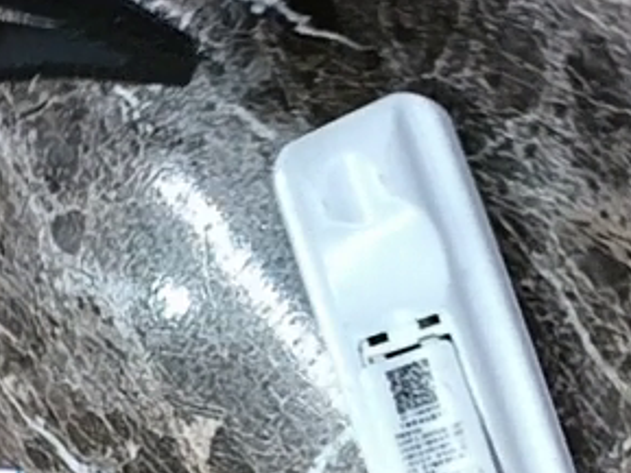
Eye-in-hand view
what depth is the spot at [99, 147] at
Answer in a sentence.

The spot at [99, 147] sits about 0.245 m away.

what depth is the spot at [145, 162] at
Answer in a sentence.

The spot at [145, 162] sits about 0.235 m away.

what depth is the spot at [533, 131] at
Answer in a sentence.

The spot at [533, 131] sits about 0.179 m away.

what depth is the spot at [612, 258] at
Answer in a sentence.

The spot at [612, 258] sits about 0.170 m away.

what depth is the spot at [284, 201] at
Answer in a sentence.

The spot at [284, 201] sits about 0.192 m away.

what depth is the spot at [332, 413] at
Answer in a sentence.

The spot at [332, 413] sits about 0.204 m away.

